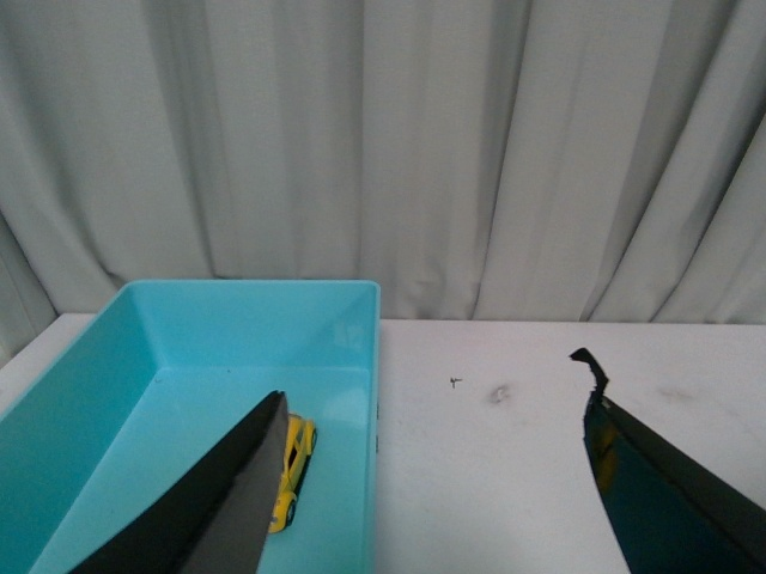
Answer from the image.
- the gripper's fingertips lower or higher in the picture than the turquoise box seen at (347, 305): Lower.
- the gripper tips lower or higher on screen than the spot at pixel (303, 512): Higher.
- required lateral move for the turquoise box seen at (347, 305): Left.
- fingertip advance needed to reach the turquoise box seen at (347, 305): 0.315m.
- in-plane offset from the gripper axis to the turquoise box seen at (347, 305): Left: 0.042m and down: 0.170m.
